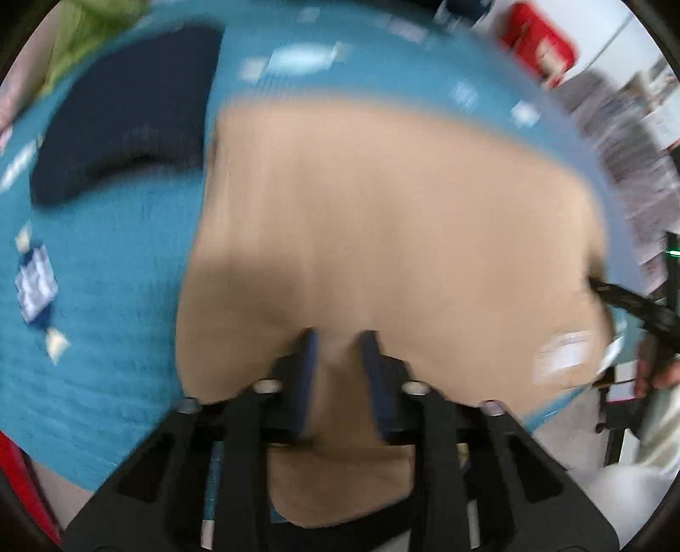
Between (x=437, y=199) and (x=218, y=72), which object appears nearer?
(x=437, y=199)

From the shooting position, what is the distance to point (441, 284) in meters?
0.15

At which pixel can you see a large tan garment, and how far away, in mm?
(383, 221), 156 mm

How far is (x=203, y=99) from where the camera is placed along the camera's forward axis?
165mm

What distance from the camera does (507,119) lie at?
13.31 inches

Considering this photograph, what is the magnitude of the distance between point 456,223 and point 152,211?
0.23 meters

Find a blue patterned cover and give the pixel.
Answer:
(106, 276)

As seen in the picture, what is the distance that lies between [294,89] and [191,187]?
0.16m

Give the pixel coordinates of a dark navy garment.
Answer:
[128,111]

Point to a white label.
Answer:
[561,353]

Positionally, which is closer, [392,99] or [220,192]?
[220,192]

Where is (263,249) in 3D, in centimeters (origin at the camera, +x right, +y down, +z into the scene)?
(-4.2, -1.4, 14.0)

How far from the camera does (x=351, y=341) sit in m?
0.13

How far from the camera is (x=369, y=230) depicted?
152 mm

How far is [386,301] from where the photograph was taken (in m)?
0.14

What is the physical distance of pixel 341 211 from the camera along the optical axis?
0.501ft

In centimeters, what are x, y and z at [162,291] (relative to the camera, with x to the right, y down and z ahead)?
(-11.9, 1.2, 14.5)

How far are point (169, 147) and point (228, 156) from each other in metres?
0.04

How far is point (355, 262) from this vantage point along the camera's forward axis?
5.73 inches

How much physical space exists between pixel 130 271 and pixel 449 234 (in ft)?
0.74

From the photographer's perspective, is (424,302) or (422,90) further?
(422,90)
